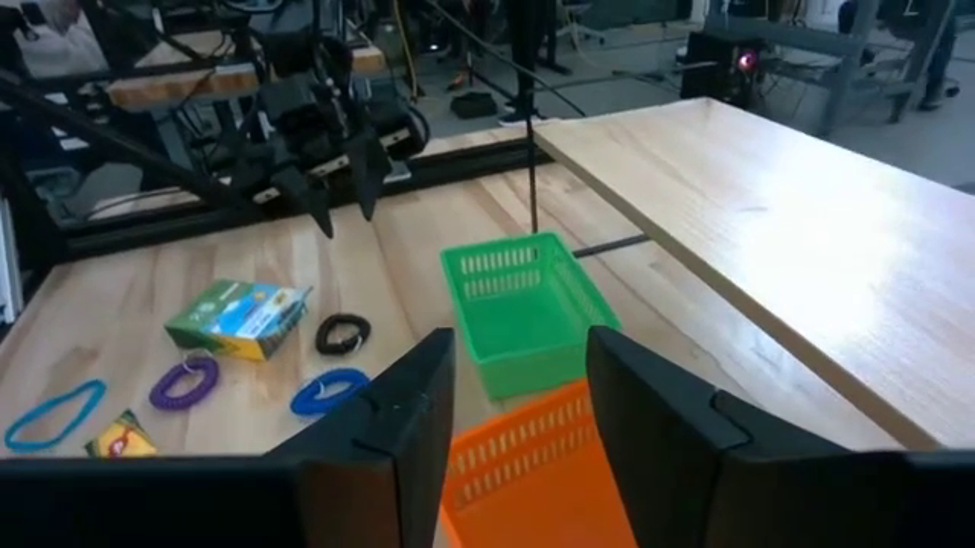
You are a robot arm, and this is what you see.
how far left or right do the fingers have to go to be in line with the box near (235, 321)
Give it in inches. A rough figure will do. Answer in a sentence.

Relative to the jaws, the side-to-side position of the box near (235, 321) is 9 in left.

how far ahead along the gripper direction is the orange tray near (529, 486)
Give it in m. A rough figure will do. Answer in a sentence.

The fingertips would draw even with the orange tray near (529, 486) after a forward move of 0.15 m.

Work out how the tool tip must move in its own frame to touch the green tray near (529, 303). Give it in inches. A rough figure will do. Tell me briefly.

Go 1 in right, 5 in down and 13 in forward.

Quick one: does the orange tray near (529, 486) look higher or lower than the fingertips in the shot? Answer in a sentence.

The orange tray near (529, 486) is lower in the shot.

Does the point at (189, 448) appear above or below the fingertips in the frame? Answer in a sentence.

The point at (189, 448) appears below the fingertips in the frame.

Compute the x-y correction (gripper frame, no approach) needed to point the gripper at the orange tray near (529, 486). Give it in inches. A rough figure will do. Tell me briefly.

It's 1 in right and 7 in down.

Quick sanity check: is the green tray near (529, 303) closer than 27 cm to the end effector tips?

Nope.

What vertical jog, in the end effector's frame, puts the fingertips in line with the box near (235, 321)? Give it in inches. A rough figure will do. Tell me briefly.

You'd move 5 in down.

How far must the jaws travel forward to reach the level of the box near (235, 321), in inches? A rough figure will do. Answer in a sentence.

For the fingertips to be even with the box near (235, 321), the arm must advance 12 in.

